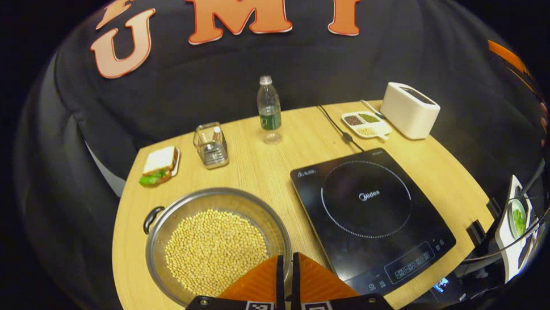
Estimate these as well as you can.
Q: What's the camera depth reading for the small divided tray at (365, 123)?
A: 532 mm
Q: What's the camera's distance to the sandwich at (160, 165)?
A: 452 mm
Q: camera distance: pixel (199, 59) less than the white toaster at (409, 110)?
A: no
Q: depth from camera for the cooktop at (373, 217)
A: 259 mm
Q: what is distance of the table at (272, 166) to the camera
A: 454 mm
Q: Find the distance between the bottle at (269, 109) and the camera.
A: 450 mm
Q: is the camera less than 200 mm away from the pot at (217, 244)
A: no
